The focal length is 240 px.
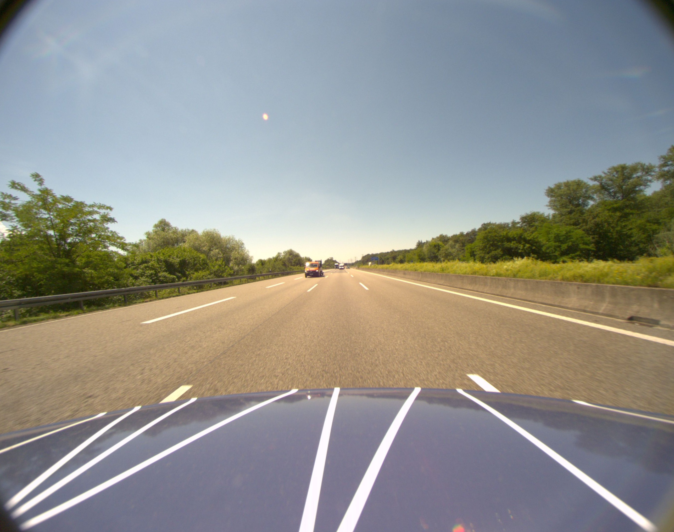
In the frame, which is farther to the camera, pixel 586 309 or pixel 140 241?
pixel 140 241

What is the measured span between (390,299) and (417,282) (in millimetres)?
11111

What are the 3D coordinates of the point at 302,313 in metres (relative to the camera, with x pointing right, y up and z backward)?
(-1.24, -1.69, -8.42)

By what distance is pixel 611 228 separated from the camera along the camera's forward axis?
54.7m

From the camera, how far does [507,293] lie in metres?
10.1

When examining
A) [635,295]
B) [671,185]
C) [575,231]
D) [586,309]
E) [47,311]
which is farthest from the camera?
[671,185]

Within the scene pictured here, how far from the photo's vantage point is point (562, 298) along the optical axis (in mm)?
7617

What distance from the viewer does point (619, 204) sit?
220 ft

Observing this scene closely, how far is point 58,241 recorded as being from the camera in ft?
39.4

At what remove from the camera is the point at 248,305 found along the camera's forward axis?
35.0 feet

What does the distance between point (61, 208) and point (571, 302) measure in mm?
22533

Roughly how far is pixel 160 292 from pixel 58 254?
18.1 ft

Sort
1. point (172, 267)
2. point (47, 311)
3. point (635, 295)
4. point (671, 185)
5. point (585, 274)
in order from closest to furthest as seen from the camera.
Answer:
1. point (635, 295)
2. point (585, 274)
3. point (47, 311)
4. point (172, 267)
5. point (671, 185)

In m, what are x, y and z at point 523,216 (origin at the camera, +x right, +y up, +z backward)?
(60.78, 16.24, -77.90)

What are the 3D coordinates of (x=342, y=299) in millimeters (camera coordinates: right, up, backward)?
(240, -1646, -11643)

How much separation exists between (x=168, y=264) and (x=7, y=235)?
8.85m

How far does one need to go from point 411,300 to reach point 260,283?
1851cm

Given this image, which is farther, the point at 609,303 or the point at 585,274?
the point at 585,274

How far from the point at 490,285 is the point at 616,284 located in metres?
4.57

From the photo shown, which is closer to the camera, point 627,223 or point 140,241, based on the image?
point 140,241

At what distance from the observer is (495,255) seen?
48.9 metres

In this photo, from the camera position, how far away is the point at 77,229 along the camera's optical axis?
12637 mm

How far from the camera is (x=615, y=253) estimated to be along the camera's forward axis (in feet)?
185
